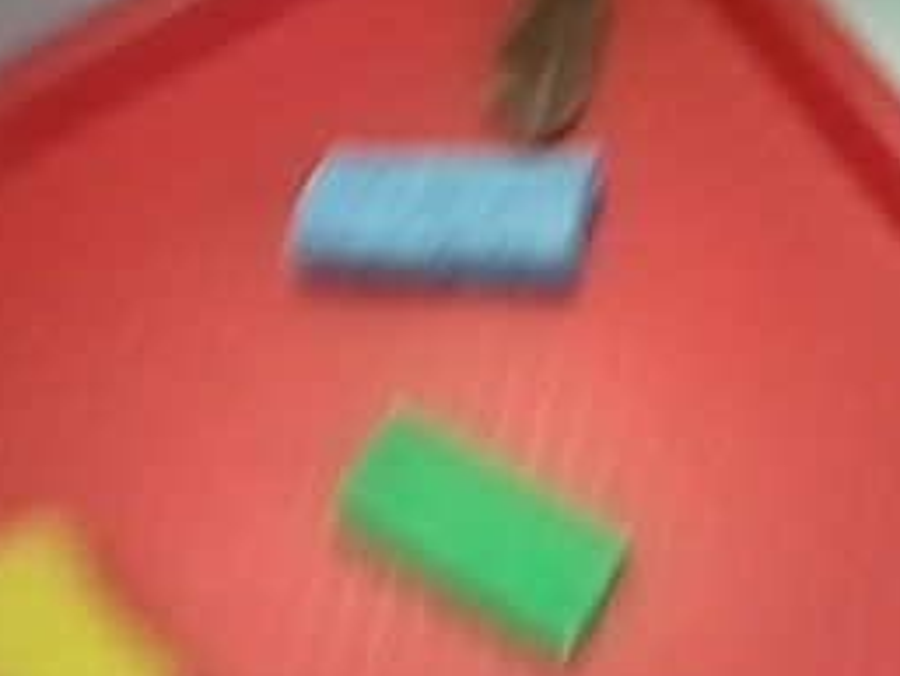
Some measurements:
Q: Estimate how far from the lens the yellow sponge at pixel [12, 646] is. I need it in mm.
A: ~255 millimetres.
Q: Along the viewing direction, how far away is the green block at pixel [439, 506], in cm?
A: ~26 centimetres.
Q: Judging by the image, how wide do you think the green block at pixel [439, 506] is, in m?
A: ~0.03 metres.
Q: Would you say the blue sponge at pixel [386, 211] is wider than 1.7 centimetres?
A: Yes.
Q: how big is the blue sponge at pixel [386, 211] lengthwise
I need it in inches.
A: ~3 inches.
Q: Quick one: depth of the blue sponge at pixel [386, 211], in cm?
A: ~28 centimetres.
